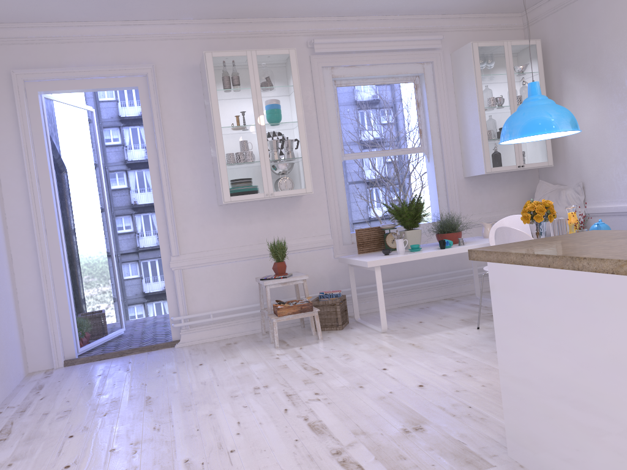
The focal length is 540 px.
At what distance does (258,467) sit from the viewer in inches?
93.6

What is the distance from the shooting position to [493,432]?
7.97 feet

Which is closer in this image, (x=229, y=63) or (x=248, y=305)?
(x=229, y=63)

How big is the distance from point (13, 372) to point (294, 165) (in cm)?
282

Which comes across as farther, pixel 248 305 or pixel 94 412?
pixel 248 305

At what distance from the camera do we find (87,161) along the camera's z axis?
18.1 feet

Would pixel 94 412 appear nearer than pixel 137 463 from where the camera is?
No

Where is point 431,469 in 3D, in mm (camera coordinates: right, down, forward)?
(472, 938, 2176)

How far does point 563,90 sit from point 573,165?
77cm

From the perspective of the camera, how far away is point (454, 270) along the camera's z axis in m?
5.77

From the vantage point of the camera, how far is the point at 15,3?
4.16 metres

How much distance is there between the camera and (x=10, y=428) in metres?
3.29

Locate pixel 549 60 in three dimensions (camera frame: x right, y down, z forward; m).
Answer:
(2.47, -1.83, 5.67)

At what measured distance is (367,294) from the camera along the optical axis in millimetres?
5426

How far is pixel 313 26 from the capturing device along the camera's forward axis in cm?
529

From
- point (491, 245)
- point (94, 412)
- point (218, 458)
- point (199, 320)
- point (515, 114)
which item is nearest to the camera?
point (218, 458)

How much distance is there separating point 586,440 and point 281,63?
394 cm

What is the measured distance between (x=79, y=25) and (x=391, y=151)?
3.15 metres

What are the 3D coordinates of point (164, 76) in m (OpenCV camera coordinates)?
(-1.35, -1.44, 4.92)

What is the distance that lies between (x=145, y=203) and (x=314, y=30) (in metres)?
4.05

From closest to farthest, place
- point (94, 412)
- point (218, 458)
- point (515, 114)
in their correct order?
point (218, 458)
point (94, 412)
point (515, 114)

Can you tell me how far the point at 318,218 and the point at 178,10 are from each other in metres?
2.24

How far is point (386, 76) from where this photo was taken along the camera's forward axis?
564 cm
